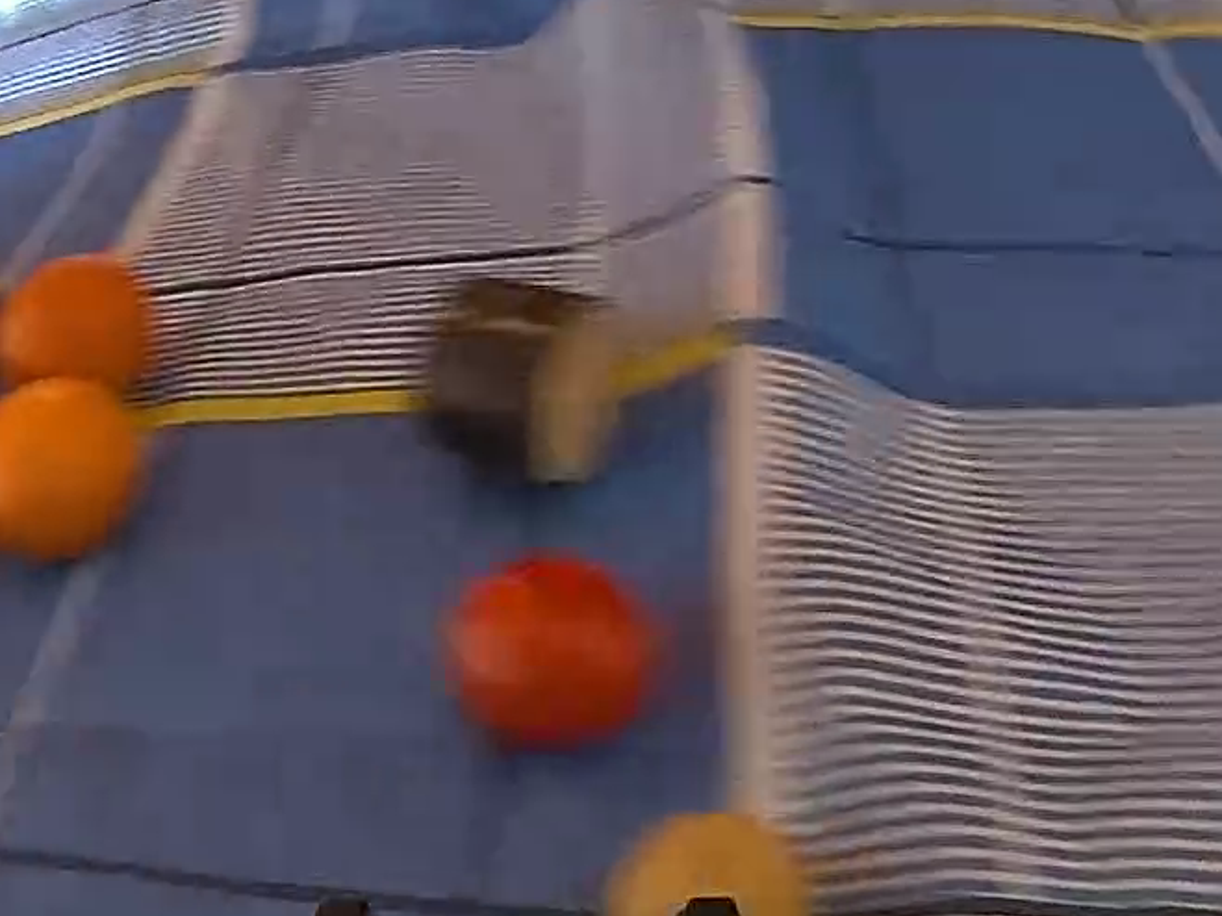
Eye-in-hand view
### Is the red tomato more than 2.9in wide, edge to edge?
No.

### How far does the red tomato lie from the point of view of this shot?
About 6.5in.

